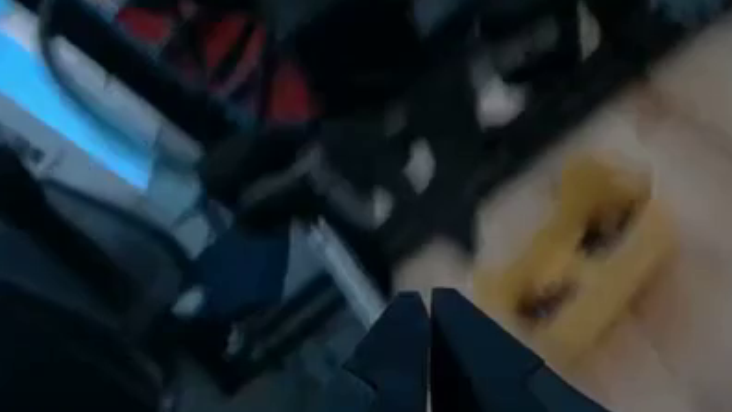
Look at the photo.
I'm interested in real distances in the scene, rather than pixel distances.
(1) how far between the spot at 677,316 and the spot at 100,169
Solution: 453.9 centimeters
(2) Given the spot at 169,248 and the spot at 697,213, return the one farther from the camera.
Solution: The spot at 169,248
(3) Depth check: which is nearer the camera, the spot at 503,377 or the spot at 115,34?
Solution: The spot at 503,377
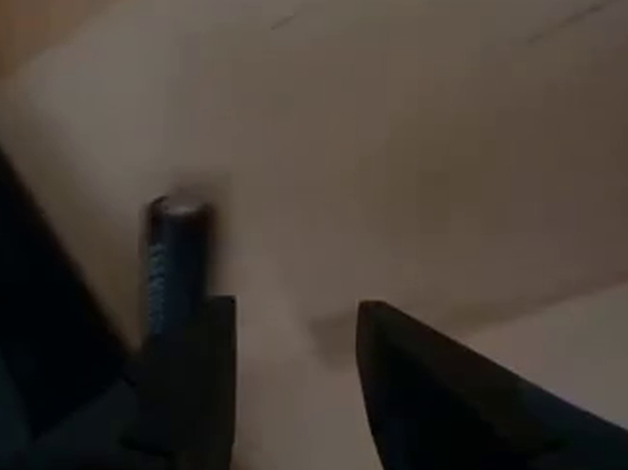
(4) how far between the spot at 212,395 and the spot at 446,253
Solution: 6.9 centimeters
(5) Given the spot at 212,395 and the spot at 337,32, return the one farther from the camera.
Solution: The spot at 337,32
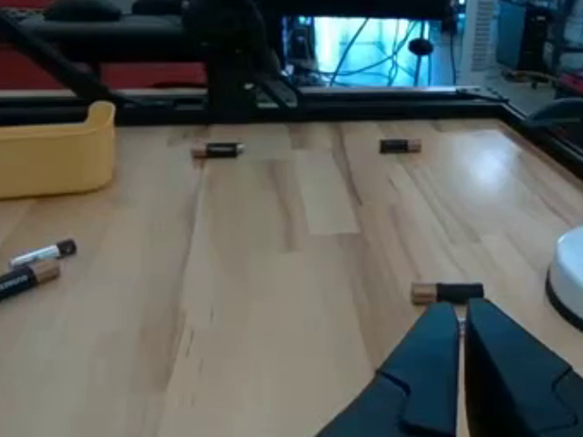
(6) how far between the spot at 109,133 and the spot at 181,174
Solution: 8.3 centimeters
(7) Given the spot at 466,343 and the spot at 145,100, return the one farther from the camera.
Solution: The spot at 145,100
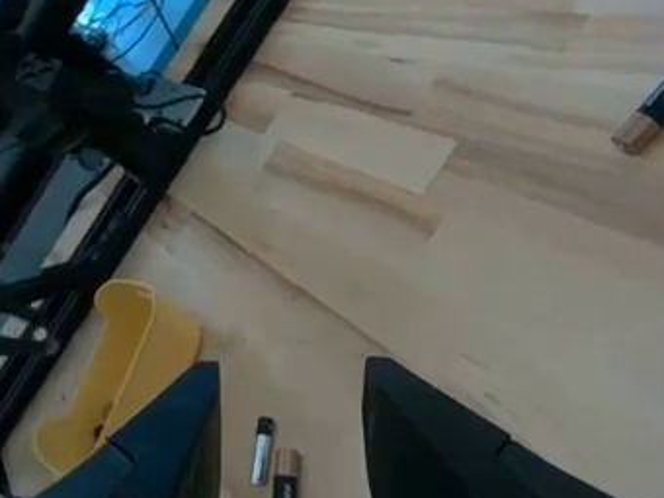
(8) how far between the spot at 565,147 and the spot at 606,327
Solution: 11.0 centimeters
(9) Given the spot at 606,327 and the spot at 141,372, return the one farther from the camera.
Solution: The spot at 141,372
